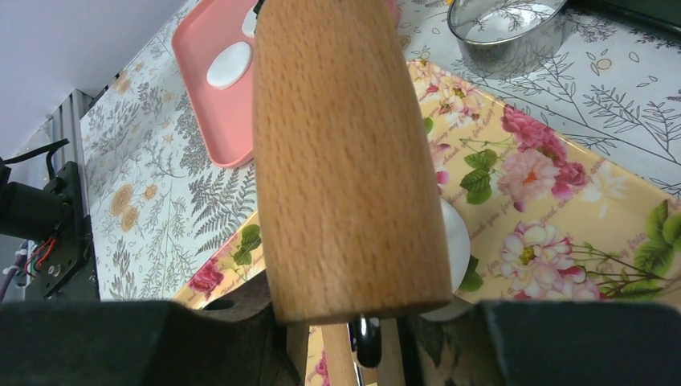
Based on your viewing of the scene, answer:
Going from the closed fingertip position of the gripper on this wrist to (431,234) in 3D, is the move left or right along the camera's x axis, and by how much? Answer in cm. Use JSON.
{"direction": "right", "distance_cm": 1.9}

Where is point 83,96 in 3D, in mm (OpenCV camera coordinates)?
(-479, -184, 632)

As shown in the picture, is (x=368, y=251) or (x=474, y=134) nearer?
(x=368, y=251)

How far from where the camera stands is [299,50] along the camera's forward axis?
0.250ft

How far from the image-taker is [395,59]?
0.265 feet

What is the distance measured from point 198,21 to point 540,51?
1.448 ft

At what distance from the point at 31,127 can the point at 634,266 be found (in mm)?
880

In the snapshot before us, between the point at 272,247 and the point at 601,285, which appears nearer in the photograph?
the point at 272,247

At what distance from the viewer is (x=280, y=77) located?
3.00 inches

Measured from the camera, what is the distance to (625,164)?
181 millimetres

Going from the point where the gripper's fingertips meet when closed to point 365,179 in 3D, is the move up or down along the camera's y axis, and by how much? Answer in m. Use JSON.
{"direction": "up", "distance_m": 0.022}

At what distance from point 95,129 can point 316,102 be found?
59.2 cm

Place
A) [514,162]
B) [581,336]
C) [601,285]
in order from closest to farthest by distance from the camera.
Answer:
[581,336], [601,285], [514,162]

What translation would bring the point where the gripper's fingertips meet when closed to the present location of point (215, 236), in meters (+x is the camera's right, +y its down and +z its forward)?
(-0.113, 0.017, 0.159)

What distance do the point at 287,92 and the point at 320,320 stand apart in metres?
0.047

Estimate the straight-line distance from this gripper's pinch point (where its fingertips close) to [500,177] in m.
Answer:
0.115

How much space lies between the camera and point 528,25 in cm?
23.8

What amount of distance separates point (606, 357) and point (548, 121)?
21.3 centimetres

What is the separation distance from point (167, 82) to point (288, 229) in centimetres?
48.4

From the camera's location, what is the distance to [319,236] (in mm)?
67

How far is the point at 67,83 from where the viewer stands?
621 millimetres

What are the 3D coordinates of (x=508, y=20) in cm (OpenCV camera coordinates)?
(11.8, -12.7, 24.7)

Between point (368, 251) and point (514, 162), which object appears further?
point (514, 162)

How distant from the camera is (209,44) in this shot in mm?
437

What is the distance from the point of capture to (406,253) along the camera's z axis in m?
0.067

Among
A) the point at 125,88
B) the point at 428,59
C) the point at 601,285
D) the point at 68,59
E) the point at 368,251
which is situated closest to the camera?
the point at 368,251

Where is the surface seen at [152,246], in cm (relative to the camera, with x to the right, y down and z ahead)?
(-19.2, 5.0, 34.8)
